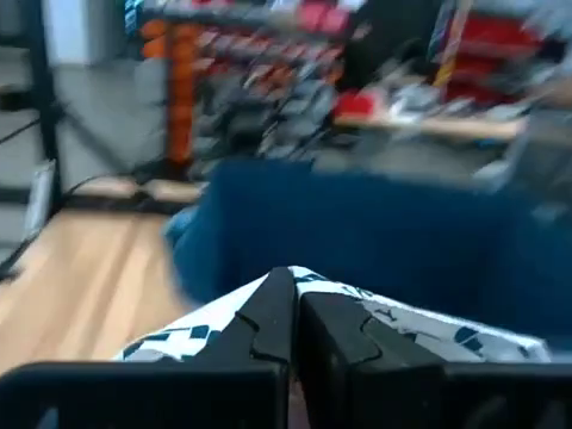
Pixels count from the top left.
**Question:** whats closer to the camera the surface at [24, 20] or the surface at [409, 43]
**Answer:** The nearer one is the surface at [24, 20].

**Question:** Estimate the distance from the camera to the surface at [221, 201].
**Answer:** The depth is 18.2 inches.

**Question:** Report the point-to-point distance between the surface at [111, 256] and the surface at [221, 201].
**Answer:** Around 12.8 inches, point to point.

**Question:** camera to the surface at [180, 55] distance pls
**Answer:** 87.9 inches from the camera.

